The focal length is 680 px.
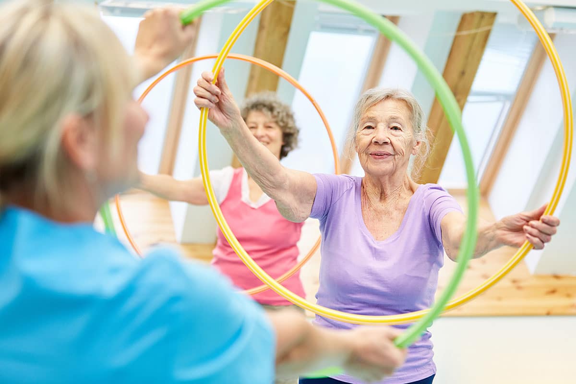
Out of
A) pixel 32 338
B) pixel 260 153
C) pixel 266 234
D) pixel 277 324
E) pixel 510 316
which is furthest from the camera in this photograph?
pixel 510 316

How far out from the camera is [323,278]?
7.24 ft

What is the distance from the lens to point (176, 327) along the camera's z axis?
88cm

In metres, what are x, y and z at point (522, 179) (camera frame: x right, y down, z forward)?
(1.83, -0.10, 5.29)

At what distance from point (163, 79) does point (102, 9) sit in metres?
1.45

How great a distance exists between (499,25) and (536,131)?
2.94 ft

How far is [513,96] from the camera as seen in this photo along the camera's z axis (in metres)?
5.36

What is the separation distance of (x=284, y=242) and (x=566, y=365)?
2126 mm

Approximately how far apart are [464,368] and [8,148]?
3635mm

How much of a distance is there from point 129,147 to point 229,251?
2236mm

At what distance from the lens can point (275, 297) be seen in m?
3.18

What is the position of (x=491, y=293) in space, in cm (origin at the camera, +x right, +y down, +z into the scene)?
(145, 72, 482)

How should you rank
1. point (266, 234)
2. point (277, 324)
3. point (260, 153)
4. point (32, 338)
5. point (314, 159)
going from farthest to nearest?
point (314, 159), point (266, 234), point (260, 153), point (277, 324), point (32, 338)

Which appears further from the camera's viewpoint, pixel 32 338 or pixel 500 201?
pixel 500 201

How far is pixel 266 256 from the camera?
10.4ft

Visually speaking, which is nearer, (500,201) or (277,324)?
(277,324)

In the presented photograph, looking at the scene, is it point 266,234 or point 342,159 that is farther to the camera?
point 342,159

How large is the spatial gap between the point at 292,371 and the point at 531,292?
4193mm

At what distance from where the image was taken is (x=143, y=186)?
120 inches

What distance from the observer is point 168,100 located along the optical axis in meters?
4.95

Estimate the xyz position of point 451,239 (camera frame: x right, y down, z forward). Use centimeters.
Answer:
(49, 14, 201)

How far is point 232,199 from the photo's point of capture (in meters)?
3.27

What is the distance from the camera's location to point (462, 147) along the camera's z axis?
1616mm
